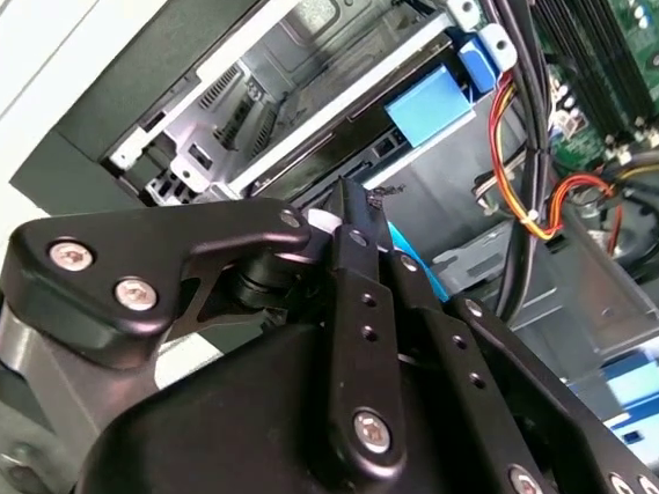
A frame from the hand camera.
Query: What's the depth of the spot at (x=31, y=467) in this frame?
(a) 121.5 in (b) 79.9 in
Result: b
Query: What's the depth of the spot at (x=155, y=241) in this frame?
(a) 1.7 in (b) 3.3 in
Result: b
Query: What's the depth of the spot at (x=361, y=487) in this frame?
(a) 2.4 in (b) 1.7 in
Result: a
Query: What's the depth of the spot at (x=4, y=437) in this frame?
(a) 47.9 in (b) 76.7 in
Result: b
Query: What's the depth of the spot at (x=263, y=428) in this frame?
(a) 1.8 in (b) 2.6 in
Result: b
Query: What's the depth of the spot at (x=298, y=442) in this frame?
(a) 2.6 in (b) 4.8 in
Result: a
